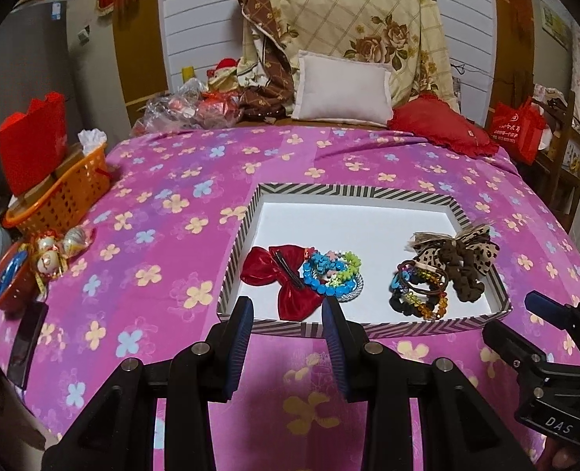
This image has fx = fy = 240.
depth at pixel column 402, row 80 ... 0.823 m
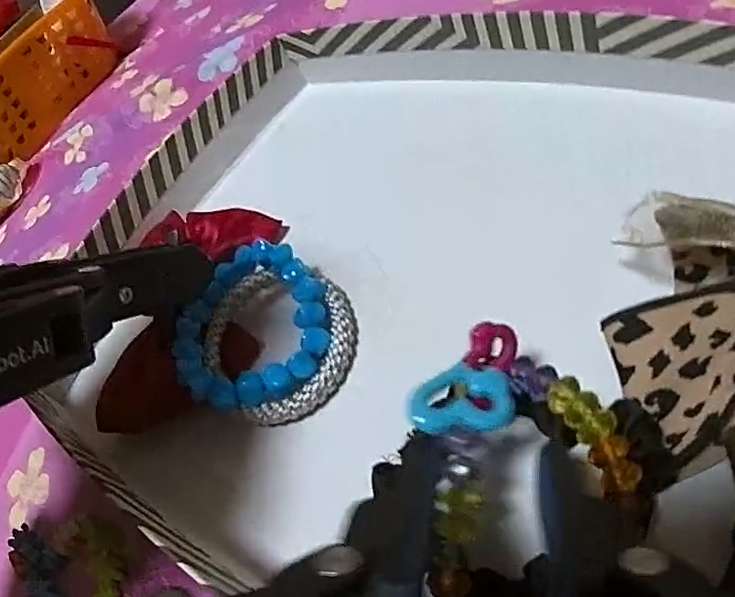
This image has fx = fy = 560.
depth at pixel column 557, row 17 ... 0.195 m
